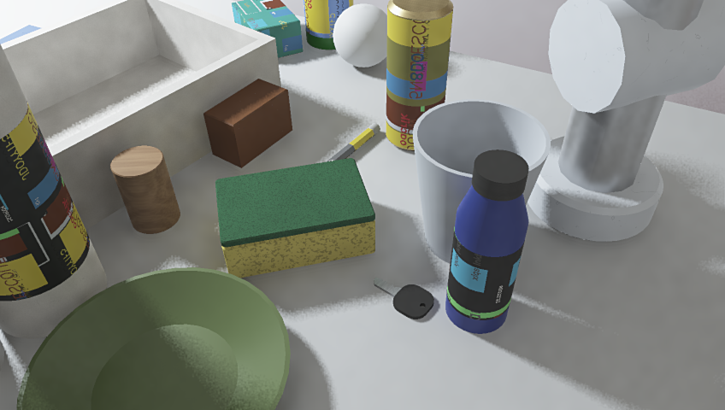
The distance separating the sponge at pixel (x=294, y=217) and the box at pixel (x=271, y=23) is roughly 322 millimeters.
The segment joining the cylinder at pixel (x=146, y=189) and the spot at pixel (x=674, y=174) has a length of 441 millimeters.
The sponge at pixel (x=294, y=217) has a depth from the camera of 429 millimeters.
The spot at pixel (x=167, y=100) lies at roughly 493 millimeters from the camera.
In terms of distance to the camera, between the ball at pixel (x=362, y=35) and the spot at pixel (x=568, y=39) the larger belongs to the ball at pixel (x=362, y=35).
